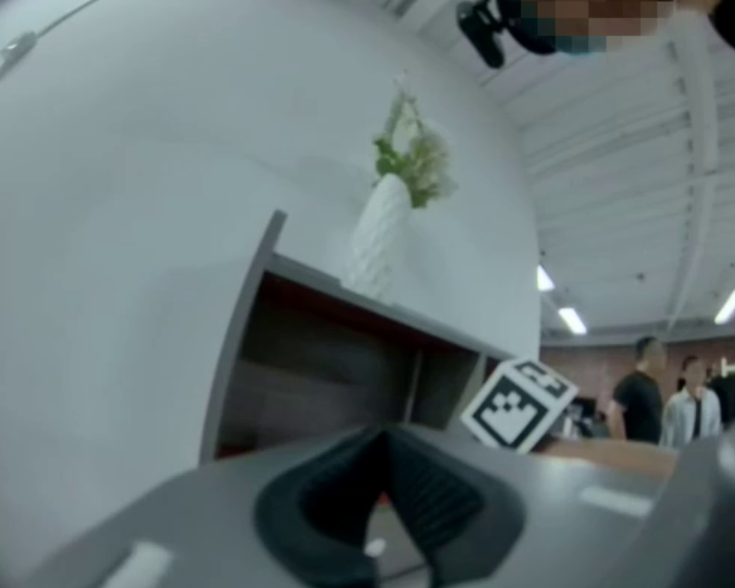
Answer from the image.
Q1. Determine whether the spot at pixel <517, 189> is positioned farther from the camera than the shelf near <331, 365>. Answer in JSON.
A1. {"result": true}

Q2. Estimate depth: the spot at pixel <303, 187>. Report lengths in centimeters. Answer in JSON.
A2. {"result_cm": 34.7}

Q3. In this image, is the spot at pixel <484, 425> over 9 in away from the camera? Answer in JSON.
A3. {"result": false}

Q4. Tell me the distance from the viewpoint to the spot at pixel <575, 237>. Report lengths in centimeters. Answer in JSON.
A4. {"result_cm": 180.5}

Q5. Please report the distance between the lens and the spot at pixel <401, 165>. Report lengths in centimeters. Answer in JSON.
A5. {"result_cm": 32.5}

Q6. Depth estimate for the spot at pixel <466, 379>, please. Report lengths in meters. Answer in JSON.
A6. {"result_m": 0.297}

